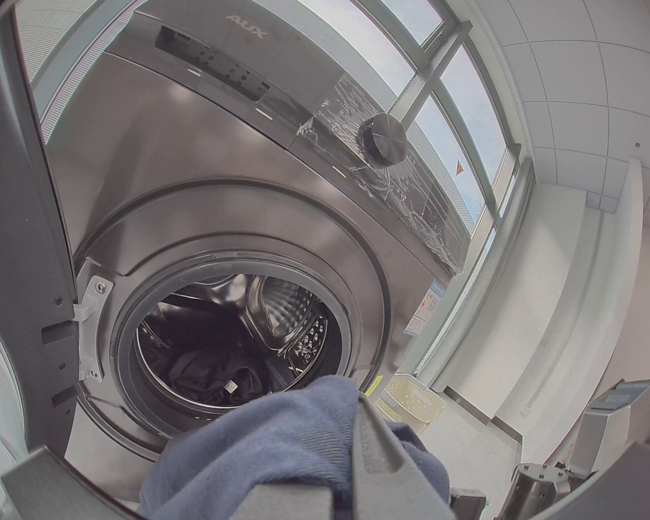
1. Okay, the spot at pixel x=385, y=410 versus the spot at pixel x=351, y=338: which one's closer to the camera?
spot at pixel x=351, y=338
2. Is the spot at pixel x=438, y=277 less than 30 inches out from the lens? True or false?
true
3. Please determine whether the spot at pixel x=494, y=314 is closer to the camera than the spot at pixel x=298, y=261. True or false?
false
4. What's the z-distance of the spot at pixel x=401, y=260 from the camera? Give it in inches.
11.6
